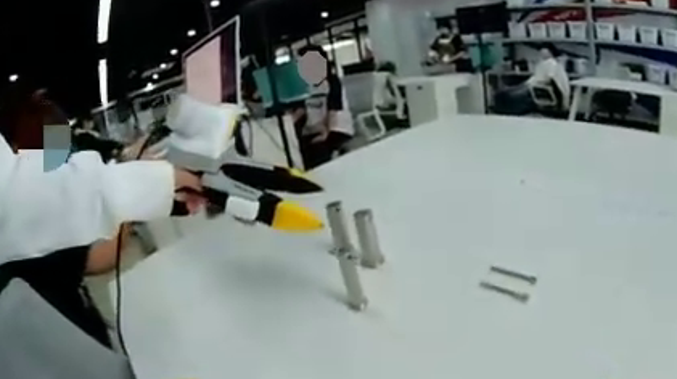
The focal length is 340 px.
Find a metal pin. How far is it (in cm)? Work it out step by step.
Pixel: (372, 257)
Edge pixels: (360, 210), (374, 268)
Apparent size = √((374 - 360)² + (268 - 210)²) = 60 px
Actual size ≈ 6.8 cm
Distance from the camera = focal length · actual size / apparent size = 340 · 6.8 / 60 = 38.5 cm
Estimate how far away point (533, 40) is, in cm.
429.7
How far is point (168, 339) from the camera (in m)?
0.317
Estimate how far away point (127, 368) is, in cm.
28.3
